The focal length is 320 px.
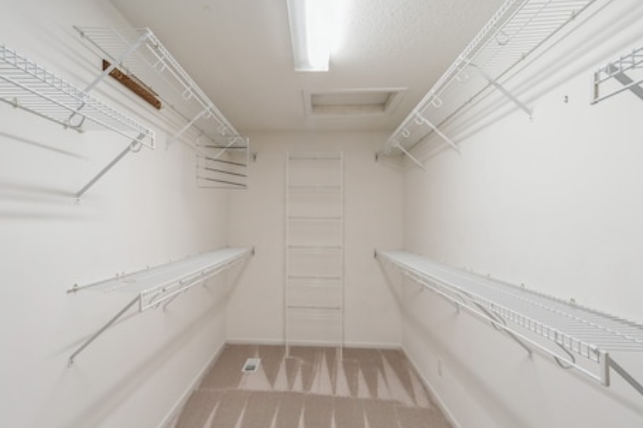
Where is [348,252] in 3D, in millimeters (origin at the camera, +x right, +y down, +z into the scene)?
(255, 407, 3455)

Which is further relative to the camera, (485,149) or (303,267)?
(303,267)

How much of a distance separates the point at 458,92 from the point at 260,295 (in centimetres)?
259

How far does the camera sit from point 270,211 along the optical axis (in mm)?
3426

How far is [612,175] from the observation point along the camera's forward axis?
3.55ft

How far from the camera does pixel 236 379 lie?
2634 millimetres

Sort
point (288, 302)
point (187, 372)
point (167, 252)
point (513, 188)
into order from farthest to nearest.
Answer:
point (288, 302) > point (187, 372) > point (167, 252) > point (513, 188)

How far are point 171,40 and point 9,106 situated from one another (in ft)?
3.19

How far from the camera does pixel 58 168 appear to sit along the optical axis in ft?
3.59

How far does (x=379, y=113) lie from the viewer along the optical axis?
9.51 feet

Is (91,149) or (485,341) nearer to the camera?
(91,149)

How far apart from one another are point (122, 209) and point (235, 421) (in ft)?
5.16

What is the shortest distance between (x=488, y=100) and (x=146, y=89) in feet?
6.00

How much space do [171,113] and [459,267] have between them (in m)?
2.12

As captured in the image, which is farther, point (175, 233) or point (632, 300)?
point (175, 233)

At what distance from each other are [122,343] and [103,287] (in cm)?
45

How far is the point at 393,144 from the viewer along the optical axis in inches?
114

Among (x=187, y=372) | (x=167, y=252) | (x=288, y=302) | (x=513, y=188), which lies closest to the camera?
(x=513, y=188)

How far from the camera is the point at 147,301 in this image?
4.31 ft

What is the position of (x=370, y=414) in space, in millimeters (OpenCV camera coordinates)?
(321, 1385, 2253)

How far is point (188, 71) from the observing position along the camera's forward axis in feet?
6.47

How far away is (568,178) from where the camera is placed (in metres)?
1.26

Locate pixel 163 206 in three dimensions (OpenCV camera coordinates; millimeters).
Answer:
(-1013, -45, 1939)
